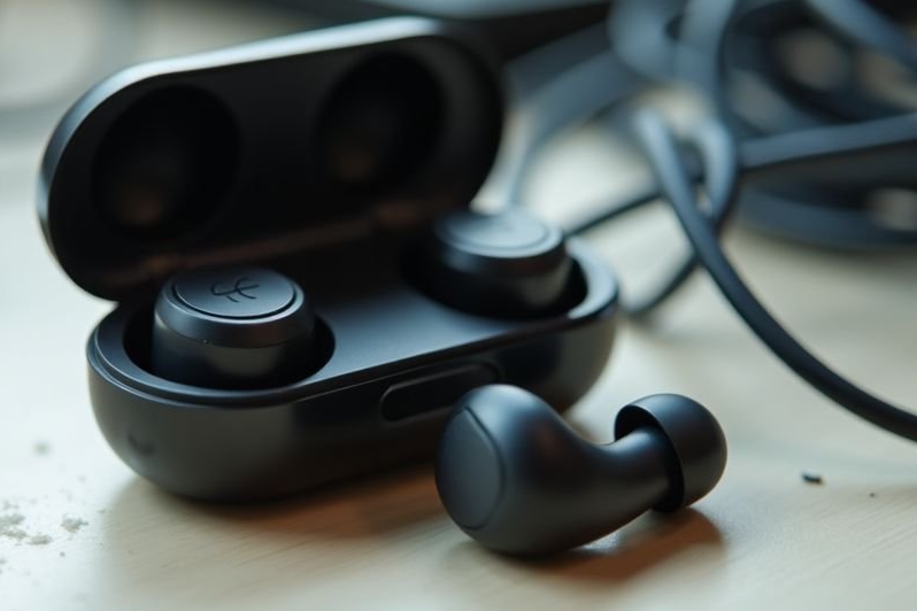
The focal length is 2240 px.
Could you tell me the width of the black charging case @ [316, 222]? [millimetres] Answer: Something like 69mm.
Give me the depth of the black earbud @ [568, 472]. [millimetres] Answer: 229mm, roughly.
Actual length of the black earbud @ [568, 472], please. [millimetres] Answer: 30mm.
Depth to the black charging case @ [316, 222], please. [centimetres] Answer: Somewhere near 27.6cm.
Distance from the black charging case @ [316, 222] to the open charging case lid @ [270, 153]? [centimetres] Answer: They're about 1.2cm apart.
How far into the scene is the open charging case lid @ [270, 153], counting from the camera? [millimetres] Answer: I'd estimate 270mm.
